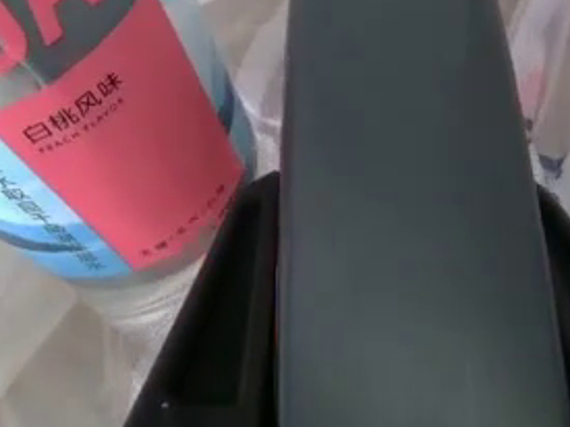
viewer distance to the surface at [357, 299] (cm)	7.8
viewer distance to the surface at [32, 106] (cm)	9.2
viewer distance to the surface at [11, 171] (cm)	10.0
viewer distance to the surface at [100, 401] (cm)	16.1
